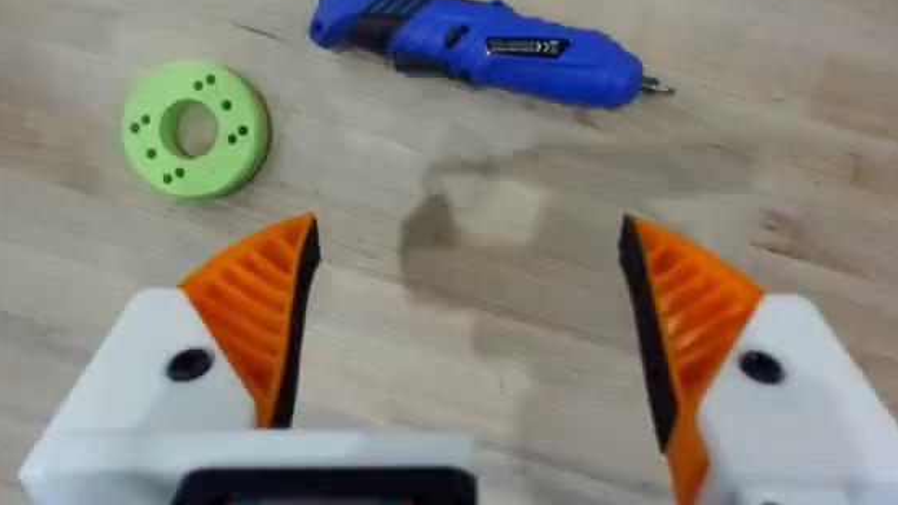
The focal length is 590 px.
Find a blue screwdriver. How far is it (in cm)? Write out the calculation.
Position in the image: (478, 42)
Edge pixels: (316, 9), (645, 74)
Size in the image = √((645 − 316)² + (74 − 9)²) = 335 px
True size ≈ 20.2 cm
Distance from the camera = focal length × true size / size in the image = 590 × 20.2 / 335 = 35.6 cm
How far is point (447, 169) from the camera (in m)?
0.395
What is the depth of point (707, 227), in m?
0.394
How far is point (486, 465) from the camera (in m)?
0.402
